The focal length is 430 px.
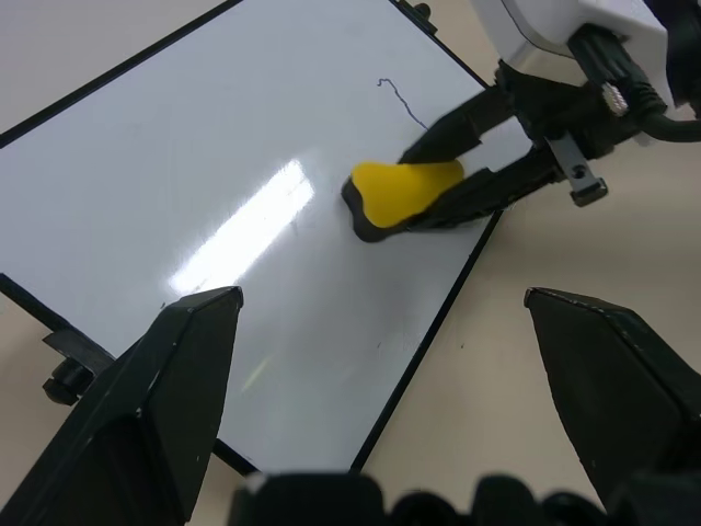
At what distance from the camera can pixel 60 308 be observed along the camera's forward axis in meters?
0.15

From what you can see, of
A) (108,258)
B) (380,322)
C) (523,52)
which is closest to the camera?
(523,52)

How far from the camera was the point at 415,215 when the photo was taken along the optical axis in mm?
220

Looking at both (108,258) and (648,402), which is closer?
(648,402)

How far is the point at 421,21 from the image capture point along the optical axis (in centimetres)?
28.9

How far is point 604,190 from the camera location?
0.541 feet

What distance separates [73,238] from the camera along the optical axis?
16.2 centimetres

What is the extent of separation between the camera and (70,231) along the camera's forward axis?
16.3cm

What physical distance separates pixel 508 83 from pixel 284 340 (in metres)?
0.15

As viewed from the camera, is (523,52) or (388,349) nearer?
(523,52)

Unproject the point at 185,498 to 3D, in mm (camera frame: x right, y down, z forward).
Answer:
(-26, 38, 69)

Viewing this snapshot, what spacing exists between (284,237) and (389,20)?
17.3 centimetres

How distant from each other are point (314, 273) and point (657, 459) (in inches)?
5.98

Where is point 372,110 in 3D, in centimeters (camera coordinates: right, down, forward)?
(1.3, -8.8, 24.4)

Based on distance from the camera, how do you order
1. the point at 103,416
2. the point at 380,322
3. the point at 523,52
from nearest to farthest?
the point at 103,416
the point at 523,52
the point at 380,322

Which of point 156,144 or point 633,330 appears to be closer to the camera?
point 633,330

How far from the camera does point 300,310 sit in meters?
0.19

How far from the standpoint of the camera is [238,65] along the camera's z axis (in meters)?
0.22

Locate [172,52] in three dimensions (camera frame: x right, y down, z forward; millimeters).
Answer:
(-86, -103, 207)

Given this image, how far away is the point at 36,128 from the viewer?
17.1cm

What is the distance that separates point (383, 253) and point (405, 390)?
67 mm

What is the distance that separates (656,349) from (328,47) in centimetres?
23.6

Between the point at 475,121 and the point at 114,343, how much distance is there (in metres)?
0.19
